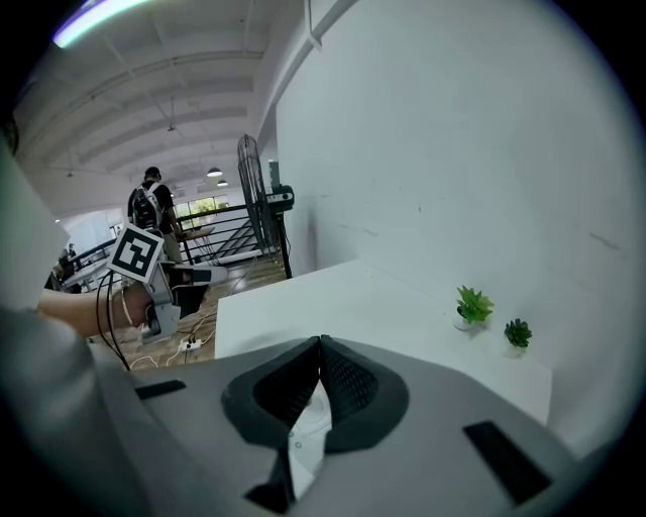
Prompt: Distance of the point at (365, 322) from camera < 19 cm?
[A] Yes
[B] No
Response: B

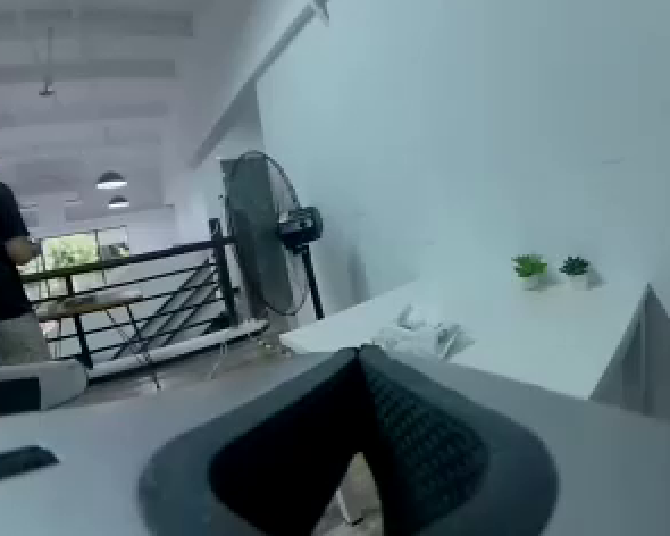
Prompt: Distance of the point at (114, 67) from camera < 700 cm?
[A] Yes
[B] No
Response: A

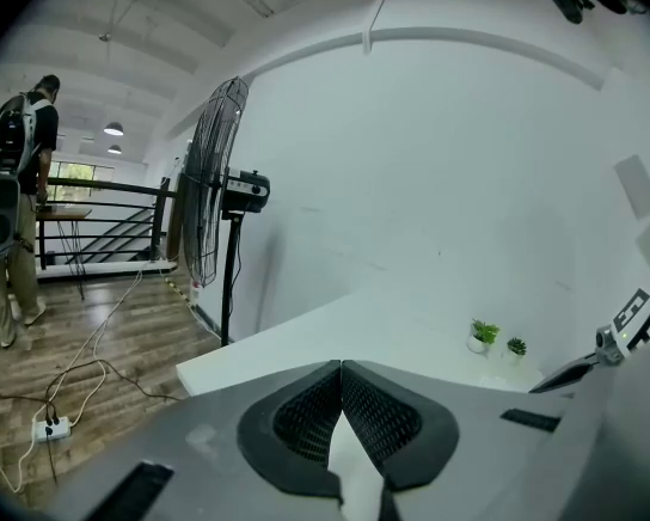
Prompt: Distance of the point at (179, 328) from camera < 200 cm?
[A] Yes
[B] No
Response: A

